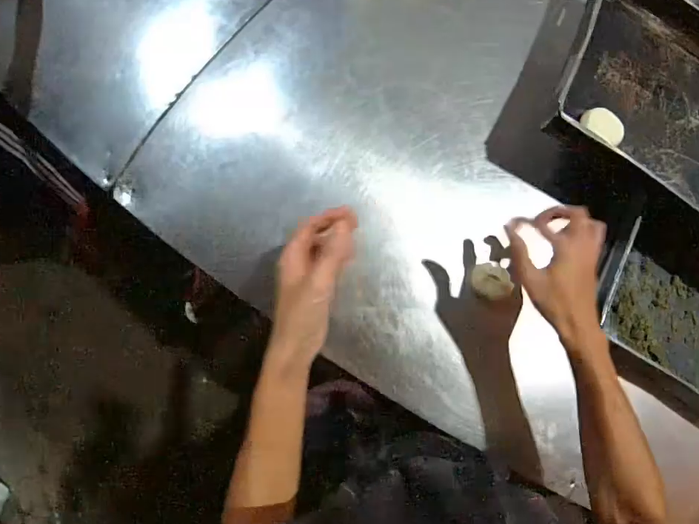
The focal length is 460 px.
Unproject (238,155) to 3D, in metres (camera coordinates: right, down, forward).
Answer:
(-0.155, -0.145, 0.602)

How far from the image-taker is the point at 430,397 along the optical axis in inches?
21.40

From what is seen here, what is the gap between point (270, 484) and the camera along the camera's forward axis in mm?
414

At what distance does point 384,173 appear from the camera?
1.938 feet

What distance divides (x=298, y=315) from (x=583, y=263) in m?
0.29

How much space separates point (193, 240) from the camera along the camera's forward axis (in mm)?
586

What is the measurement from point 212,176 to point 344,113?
19.9cm

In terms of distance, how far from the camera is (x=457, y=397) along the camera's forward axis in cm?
54.1

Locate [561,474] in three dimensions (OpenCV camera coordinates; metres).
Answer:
(0.280, 0.292, 0.522)

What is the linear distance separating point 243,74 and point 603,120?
1.676ft

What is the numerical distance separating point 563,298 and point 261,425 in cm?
31.5

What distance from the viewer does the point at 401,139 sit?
59.6cm

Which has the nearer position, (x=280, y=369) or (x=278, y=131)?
(x=280, y=369)

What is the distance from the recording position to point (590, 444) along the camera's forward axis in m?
0.38

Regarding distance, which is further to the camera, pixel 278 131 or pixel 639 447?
pixel 278 131

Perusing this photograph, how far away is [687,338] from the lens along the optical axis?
1.768ft

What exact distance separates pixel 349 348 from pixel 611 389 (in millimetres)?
311

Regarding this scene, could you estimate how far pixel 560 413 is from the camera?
54.4 centimetres

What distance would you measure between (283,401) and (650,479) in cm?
36.6

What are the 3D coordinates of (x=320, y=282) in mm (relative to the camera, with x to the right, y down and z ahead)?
(-27, 19, 419)
